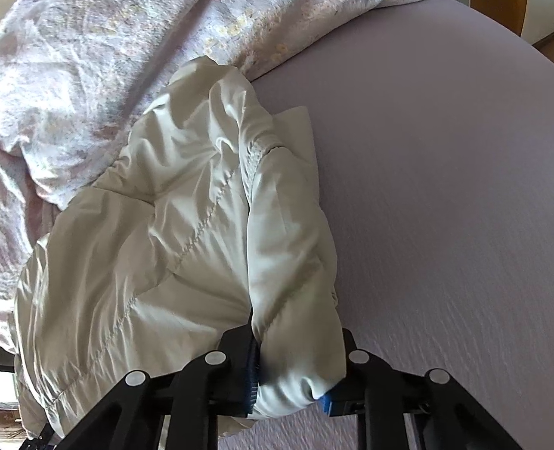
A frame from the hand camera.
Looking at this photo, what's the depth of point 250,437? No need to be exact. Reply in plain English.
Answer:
The depth is 0.14 m.
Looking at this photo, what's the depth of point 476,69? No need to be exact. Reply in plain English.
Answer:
The depth is 0.15 m.
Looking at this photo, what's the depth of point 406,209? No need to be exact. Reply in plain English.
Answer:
The depth is 0.15 m.
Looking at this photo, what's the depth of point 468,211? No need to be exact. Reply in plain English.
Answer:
The depth is 0.13 m.
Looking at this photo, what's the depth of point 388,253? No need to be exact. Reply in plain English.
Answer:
The depth is 0.15 m.
